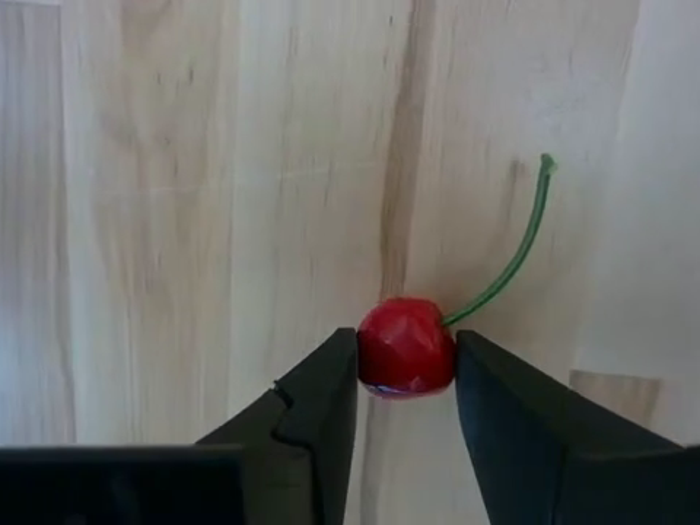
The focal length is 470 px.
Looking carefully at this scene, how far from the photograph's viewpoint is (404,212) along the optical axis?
12.0 cm

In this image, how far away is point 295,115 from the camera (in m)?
0.120

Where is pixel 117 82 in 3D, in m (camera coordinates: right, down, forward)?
(-0.061, -0.047, 0.126)

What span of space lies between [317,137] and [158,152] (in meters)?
0.044

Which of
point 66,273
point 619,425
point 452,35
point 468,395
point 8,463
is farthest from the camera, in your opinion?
point 66,273

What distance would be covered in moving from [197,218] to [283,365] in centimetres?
4.7

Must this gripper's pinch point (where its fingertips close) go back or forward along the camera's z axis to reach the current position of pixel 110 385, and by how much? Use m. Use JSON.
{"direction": "forward", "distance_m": 0.034}

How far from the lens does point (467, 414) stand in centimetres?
9.2

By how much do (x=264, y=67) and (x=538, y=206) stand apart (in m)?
0.076

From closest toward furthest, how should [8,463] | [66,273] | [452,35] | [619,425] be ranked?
[8,463]
[619,425]
[452,35]
[66,273]

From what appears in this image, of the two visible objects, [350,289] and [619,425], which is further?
[350,289]

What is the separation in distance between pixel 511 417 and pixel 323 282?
0.067 metres

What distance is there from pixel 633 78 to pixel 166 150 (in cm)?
11.7

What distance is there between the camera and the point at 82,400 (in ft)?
0.477

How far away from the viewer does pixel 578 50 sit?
0.108m

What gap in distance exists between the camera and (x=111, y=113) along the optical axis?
0.418 feet

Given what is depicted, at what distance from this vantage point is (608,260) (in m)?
0.115

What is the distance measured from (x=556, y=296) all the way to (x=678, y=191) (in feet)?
0.123

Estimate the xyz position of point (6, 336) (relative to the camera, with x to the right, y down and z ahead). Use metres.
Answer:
(-0.105, 0.022, 0.145)

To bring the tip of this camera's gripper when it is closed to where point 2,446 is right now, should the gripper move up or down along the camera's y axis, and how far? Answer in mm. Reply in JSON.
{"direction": "down", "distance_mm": 39}

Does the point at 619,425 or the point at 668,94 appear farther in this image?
the point at 668,94

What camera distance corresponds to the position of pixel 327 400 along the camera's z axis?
0.230 ft

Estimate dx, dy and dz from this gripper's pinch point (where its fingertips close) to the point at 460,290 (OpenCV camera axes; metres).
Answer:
(0.015, -0.013, 0.013)

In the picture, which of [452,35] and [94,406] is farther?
[94,406]

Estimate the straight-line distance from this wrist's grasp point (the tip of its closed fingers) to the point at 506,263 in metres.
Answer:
0.035

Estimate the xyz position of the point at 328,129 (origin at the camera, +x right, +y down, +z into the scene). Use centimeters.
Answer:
(-0.5, -3.4, 11.9)

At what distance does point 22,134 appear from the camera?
13.2cm
